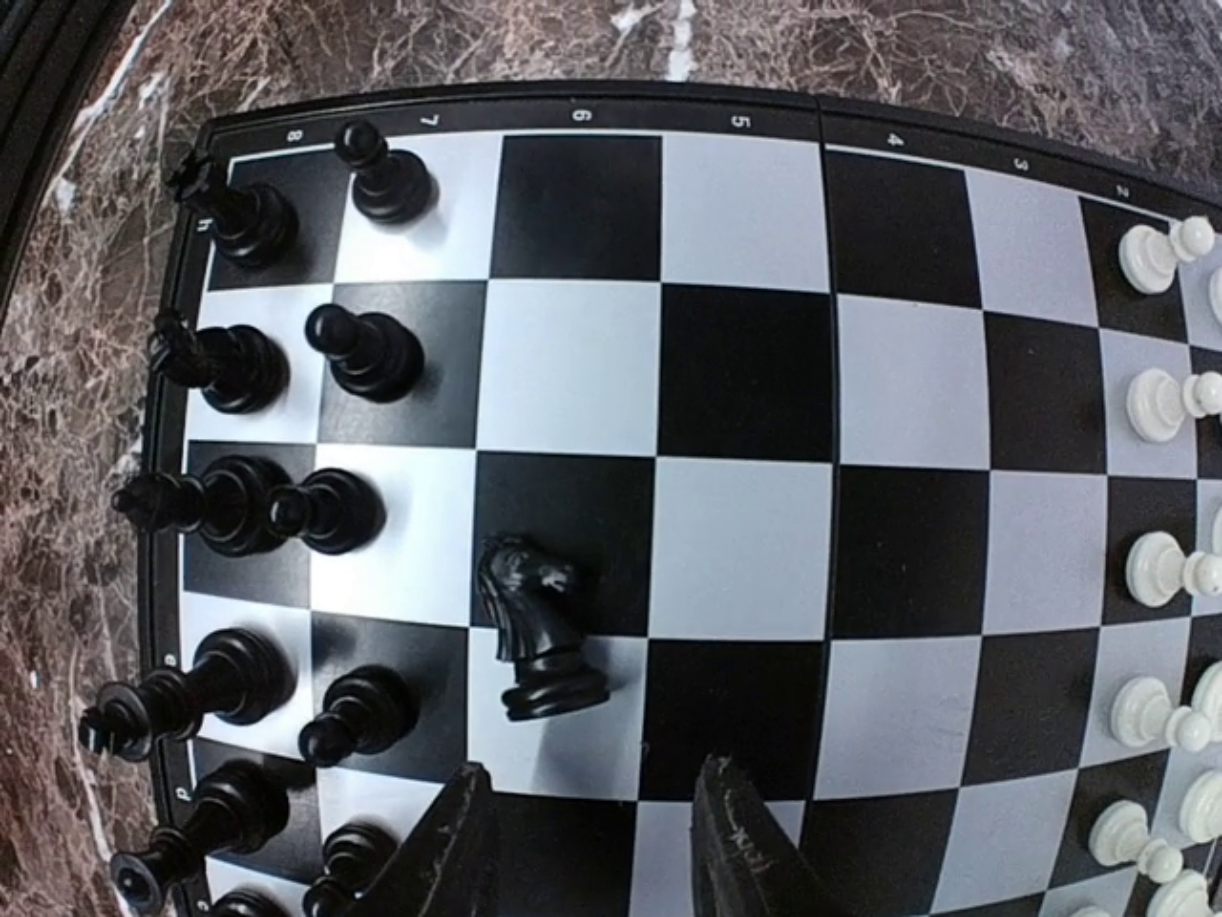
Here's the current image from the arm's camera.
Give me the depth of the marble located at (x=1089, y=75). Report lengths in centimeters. The marble located at (x=1089, y=75) sits about 13.0 centimeters away.
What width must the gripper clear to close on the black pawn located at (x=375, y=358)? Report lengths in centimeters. It's about 1.5 centimeters across.
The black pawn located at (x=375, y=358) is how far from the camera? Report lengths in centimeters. That's 10.8 centimeters.
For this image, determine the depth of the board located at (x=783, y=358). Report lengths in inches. 4.4 inches from the camera.
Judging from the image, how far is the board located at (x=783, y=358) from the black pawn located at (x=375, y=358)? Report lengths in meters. I'd say 0.072 meters.
